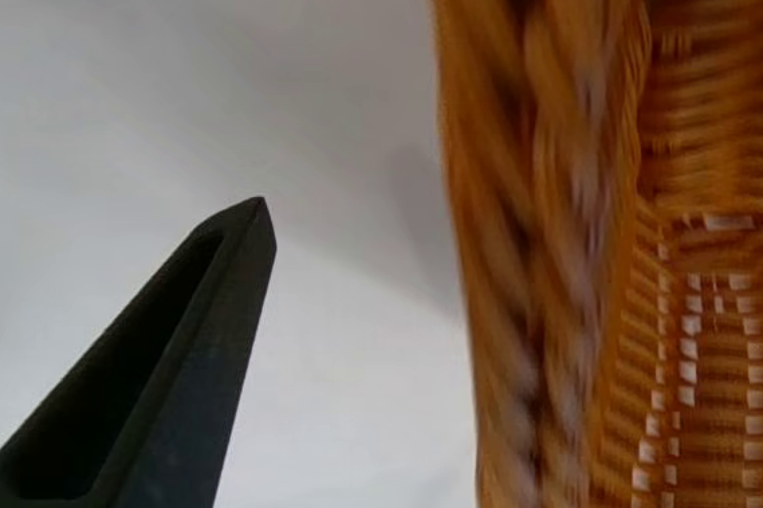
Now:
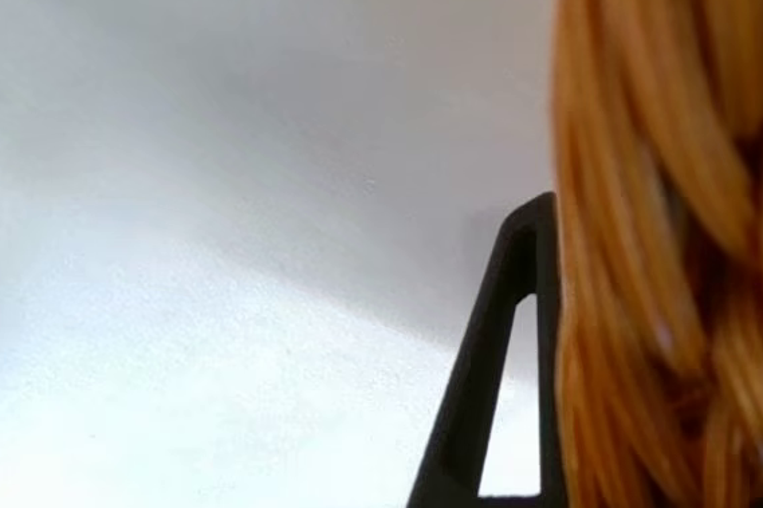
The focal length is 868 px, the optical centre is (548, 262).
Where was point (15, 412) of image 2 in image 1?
[48, 370]
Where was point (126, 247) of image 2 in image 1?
[164, 202]
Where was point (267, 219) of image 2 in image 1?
[293, 175]
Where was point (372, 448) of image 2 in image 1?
[378, 412]
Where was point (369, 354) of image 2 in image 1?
[379, 313]
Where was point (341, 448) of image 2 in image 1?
[350, 411]
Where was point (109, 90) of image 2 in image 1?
[160, 49]
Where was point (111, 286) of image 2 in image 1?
[148, 241]
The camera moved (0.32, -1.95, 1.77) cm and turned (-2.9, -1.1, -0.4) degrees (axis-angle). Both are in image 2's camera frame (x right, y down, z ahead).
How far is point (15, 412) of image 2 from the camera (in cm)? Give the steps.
Match in image 1: (48, 370)
Lens distortion: small
Corrected for the turn = (48, 370) rotated by (2.9, 1.1, 0.4) degrees = (72, 321)
Parallax in y = 321 - 412 = -91 px
Pixels from centre = 321 - 262 = 59 px
Depth = (focal length · move down - pixels from centre · move ahead) / parallax = (868 · (-1.95) - 59 · 1.77) / (-91) = (-1692.6 - 104.43) / (-91) = -1797.03 / (-91) = 19.7 cm
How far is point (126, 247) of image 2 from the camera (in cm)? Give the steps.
Match in image 1: (164, 202)
Lens distortion: small
Corrected for the turn = (164, 202) rotated by (2.9, 1.1, 0.4) degrees = (183, 156)
Parallax in y = 156 - 247 = -91 px
Pixels from centre = 156 - 262 = -106 px
Depth = (focal length · move down - pixels from centre · move ahead) / parallax = (868 · (-1.95) - (-106) · 1.77) / (-91) = (-1692.6 - (-187.62)) / (-91) = -1504.98 / (-91) = 16.5 cm
